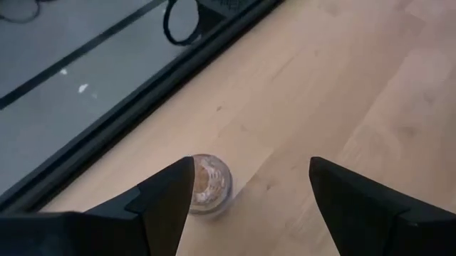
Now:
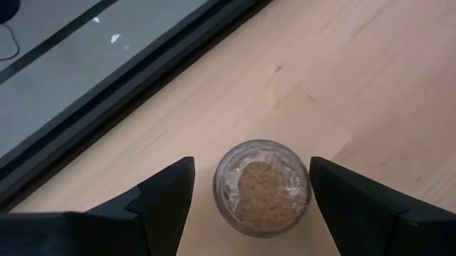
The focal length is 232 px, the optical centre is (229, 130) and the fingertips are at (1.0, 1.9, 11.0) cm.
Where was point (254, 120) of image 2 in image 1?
[204, 146]
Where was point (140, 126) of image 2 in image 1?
[119, 157]
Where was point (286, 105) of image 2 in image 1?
[226, 134]
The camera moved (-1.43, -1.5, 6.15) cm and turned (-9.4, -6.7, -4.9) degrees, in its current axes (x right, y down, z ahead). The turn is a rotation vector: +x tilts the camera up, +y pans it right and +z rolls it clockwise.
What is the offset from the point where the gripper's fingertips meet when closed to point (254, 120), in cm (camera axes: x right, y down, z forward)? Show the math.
Match in image 1: (204, 146)
Lens distortion: small
Without the rotation = (204, 146) rotated by (9.4, 6.7, 4.9) degrees = (232, 107)
Disparity in x = 232 - 254 = -22 px
Pixels from centre = 232 - 229 = 3 px
Depth = (focal length * move right - pixels from centre * move ahead) / disparity = (232 * (-1.43) - 3 * 6.15) / (-22) = (-331.76 - 18.45) / (-22) = -350.21 / (-22) = 15.9 cm
Right of the camera = (x - centre x) * depth / focal length = (254 - 229) * 15.9 / 232 = 1.7 cm
Down from the camera = (y - centre y) * depth / focal length = (120 - 130) * 15.9 / 232 = -0.7 cm
Offset = (right, down, depth) - fingertips = (1.7, -0.7, 15.9) - (1.0, 1.9, 11.0) = (0.7, -2.6, 4.9) cm
Between the fingers? no
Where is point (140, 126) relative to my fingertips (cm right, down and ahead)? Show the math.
Match in image 1: (119, 157)
Lens distortion: small, but the point shifts too little to triangulate reliably
Estimated depth: about 15.7 cm
Right of the camera = (x - centre x) * depth / focal length = (140 - 229) * 15.7 / 232 = -6.0 cm
Down from the camera = (y - centre y) * depth / focal length = (126 - 130) * 15.7 / 232 = -0.3 cm
Offset = (right, down, depth) - fingertips = (-6.0, -0.3, 15.7) - (1.0, 1.9, 11.0) = (-7.0, -2.2, 4.7) cm
Between the fingers? no
